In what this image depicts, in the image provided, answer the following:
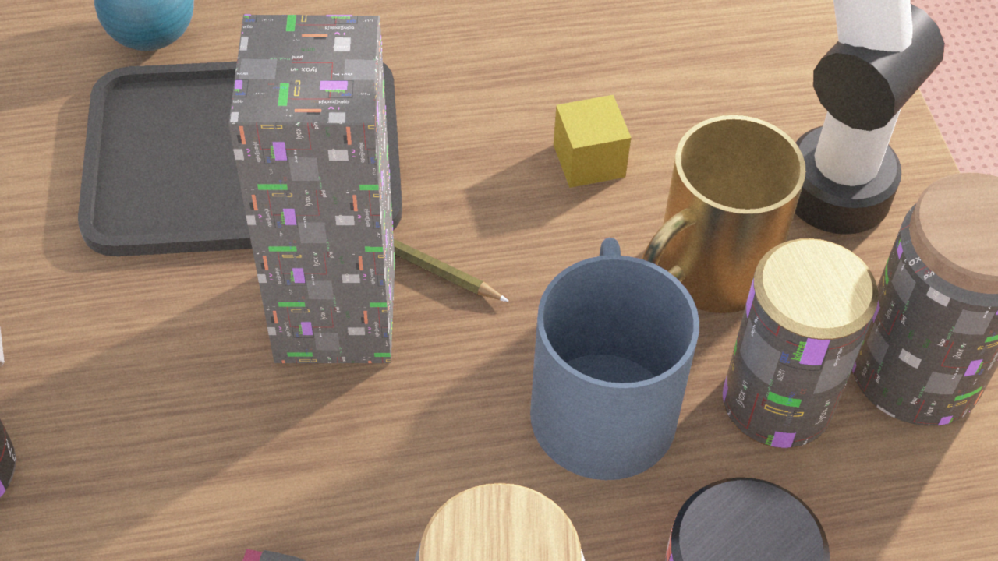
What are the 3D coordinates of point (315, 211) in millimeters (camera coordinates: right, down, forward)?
(-96, -36, 756)

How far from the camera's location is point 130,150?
96.7 cm

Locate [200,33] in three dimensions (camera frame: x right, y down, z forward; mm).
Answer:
(-214, -178, 1038)

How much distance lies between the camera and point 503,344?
0.884 meters

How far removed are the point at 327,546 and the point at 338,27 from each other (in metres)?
0.285

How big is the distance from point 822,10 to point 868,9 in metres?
0.257

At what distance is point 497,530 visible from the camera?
65.8cm

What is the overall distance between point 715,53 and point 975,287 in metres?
0.348

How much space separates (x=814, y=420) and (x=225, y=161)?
420 millimetres

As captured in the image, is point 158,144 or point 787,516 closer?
point 787,516

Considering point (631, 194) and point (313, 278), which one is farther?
point (631, 194)

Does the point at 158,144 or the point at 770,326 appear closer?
the point at 770,326

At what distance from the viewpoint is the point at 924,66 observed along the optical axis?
0.847 m

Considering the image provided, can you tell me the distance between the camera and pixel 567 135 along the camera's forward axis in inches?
36.90

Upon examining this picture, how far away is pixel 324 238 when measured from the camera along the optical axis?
77.4 cm

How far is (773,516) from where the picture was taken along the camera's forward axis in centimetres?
78.0

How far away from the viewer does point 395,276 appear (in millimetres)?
913
